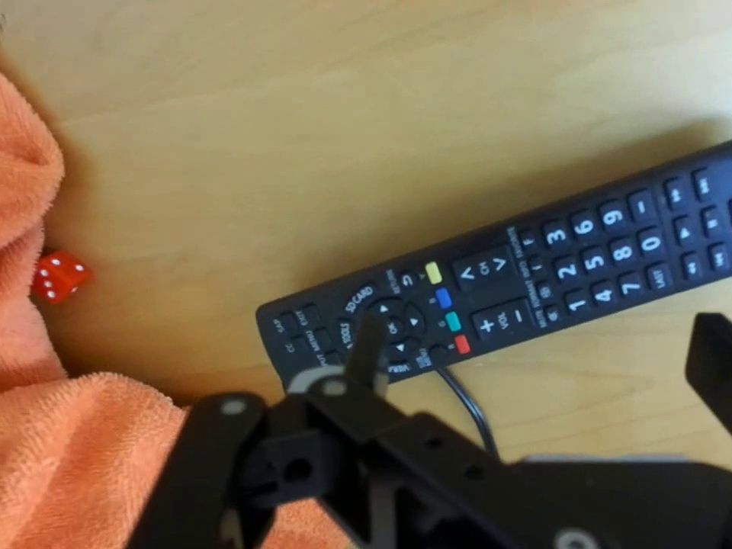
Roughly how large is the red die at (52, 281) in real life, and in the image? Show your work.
Actual span ~ 2.2 cm
Edge pixels: (39, 297), (74, 257)
Span in the image = sqrt((74 - 39)**2 + (297 - 257)**2) = 53 px
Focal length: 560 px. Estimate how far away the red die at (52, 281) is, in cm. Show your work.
Distance = focal length * actual span / span in the image = 560 * 2.2 / 53 = 23.2 cm
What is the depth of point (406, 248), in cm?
24.1
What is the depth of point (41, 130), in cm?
22.3
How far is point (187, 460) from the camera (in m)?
0.092
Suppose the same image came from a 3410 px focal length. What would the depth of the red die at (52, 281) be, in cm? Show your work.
Distance = focal length * actual span / span in the image = 3410 * 2.2 / 53 = 141.5 cm
